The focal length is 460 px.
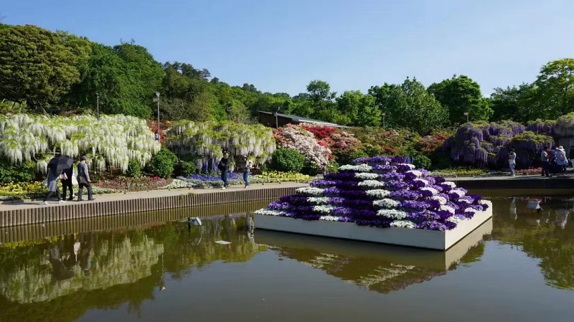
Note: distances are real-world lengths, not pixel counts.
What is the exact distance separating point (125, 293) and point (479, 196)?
31.4ft

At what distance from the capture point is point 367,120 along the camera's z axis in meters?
51.5

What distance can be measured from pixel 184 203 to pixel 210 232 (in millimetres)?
4449

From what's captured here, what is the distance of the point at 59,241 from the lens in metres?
10.1

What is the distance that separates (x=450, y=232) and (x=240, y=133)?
15.1m

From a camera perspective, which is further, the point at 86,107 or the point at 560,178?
the point at 86,107

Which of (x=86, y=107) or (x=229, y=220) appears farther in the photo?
(x=86, y=107)

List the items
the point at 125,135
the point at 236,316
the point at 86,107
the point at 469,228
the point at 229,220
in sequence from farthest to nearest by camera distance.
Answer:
1. the point at 86,107
2. the point at 125,135
3. the point at 229,220
4. the point at 469,228
5. the point at 236,316

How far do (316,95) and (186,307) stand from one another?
58.9m

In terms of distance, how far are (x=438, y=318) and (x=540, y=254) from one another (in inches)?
166

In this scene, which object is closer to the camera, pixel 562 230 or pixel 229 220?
pixel 562 230

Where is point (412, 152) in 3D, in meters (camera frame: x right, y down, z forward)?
(7.94, -0.55, 28.98)

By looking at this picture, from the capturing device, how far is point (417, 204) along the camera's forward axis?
945 cm

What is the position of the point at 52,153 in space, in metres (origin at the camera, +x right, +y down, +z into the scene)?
(-8.46, -0.26, 16.50)

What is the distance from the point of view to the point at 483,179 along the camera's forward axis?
67.2 ft

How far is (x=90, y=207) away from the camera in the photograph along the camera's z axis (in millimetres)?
12953

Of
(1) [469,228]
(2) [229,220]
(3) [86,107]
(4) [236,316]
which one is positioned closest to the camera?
(4) [236,316]

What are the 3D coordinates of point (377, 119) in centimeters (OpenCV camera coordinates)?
(1035, -478, 5253)

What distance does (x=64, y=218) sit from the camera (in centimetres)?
1238

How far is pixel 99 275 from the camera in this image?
757 centimetres

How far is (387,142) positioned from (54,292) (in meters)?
26.3

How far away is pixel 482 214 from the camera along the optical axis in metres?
11.7

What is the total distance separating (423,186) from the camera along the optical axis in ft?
34.2
